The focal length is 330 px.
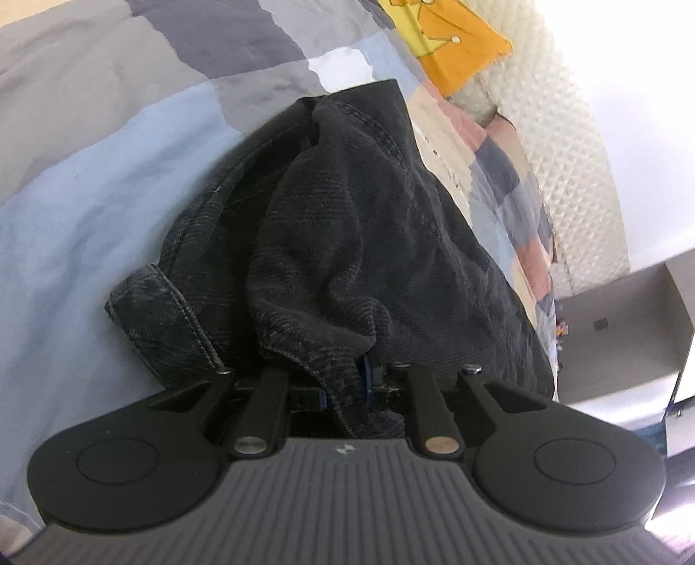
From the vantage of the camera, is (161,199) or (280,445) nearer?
(280,445)

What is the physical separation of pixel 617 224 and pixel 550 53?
842 mm

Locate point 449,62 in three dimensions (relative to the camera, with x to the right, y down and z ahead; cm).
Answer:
(29.8, -65.8, 81.2)

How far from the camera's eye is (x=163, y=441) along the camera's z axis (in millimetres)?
58

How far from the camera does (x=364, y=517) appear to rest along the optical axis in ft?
0.15

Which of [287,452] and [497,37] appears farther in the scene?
[497,37]

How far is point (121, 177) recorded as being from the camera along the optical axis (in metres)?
0.14

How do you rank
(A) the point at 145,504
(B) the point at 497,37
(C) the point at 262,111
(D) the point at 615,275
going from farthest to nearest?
(D) the point at 615,275
(B) the point at 497,37
(C) the point at 262,111
(A) the point at 145,504

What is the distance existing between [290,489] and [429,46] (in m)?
1.05

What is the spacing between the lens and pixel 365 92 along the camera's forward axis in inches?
7.81

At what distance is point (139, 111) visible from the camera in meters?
0.16

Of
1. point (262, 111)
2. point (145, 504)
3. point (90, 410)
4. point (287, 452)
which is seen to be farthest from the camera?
point (262, 111)

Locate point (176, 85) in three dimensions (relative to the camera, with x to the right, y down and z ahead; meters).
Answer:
(-0.127, -0.140, 0.183)

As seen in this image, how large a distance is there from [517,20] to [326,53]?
94.6 centimetres

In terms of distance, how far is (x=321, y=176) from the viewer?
0.16 meters

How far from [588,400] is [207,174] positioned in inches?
79.68

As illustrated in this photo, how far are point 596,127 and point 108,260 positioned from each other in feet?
4.89

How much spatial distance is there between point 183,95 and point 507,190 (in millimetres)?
914

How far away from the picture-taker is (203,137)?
0.641ft

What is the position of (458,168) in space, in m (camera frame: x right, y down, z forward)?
(0.240, -0.248, 0.685)

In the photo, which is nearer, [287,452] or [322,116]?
[287,452]

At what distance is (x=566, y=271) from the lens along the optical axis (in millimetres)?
1374

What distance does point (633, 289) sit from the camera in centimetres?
134.9
